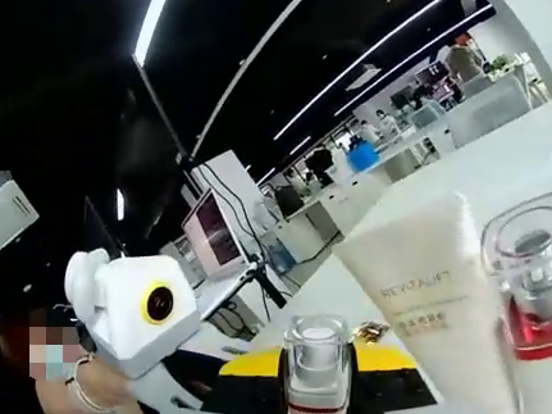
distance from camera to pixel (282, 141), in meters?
5.4 metres
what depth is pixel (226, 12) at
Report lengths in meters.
2.1 metres
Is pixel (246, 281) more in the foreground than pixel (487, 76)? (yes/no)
yes
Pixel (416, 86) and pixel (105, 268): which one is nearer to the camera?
pixel (105, 268)
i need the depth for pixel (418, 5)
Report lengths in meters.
2.9 metres
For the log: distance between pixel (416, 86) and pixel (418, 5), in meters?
1.6 metres
